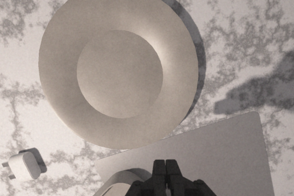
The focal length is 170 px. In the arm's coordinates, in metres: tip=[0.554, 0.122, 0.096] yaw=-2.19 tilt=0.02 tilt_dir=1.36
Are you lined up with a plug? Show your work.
Plug: pixel (23, 167)
Where the gripper would land: (161, 133)
Error right in the image ≈ -0.200 m
Error up in the image ≈ -0.047 m
Image right, in the arm's axes = (cos(yaw), sin(yaw)) = (cos(-2.19), sin(-2.19)) = (-0.580, -0.814)
Image up, in the arm's axes = (-sin(yaw), cos(yaw)) = (0.814, -0.580)
Move = error right × image right + error up × image up = -0.200 × (-0.580, -0.814) + (-0.047) × (0.814, -0.580) = (0.078, 0.190) m
Target = tip + move = (0.554, 0.122) + (0.078, 0.190) = (0.632, 0.312) m
Distance to move = √(0.078² + 0.190²) = 0.205 m
Lined up (within 0.02 m)? 0.205 ≥ 0.02, so no
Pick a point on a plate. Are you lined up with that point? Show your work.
Plate: pixel (118, 71)
Where the gripper would land: (161, 133)
Error right in the image ≈ -0.054 m
Error up in the image ≈ 0.084 m
Image right, in the arm's axes = (cos(yaw), sin(yaw)) = (cos(-2.19), sin(-2.19)) = (-0.580, -0.814)
Image up, in the arm's axes = (-sin(yaw), cos(yaw)) = (0.814, -0.580)
Move = error right × image right + error up × image up = -0.054 × (-0.580, -0.814) + 0.084 × (0.814, -0.580) = (0.100, -0.005) m
Target = tip + move = (0.554, 0.122) + (0.100, -0.005) = (0.654, 0.117) m
Distance to move = √(0.100² + (-0.005)²) = 0.100 m
Lined up (within 0.02 m)? 0.100 ≥ 0.02, so no
